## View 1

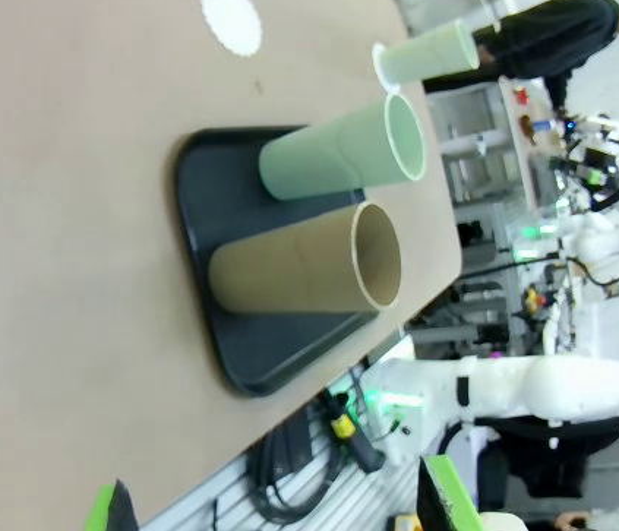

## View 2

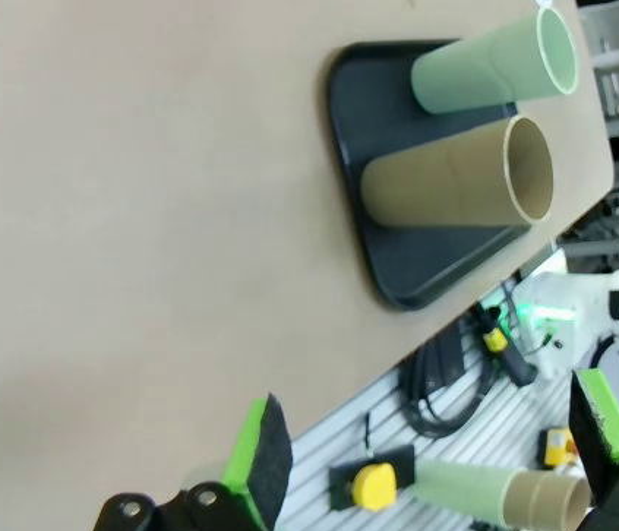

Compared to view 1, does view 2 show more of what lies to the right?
no
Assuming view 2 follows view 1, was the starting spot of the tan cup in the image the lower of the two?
yes
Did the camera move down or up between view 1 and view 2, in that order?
down
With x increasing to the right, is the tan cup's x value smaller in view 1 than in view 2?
yes
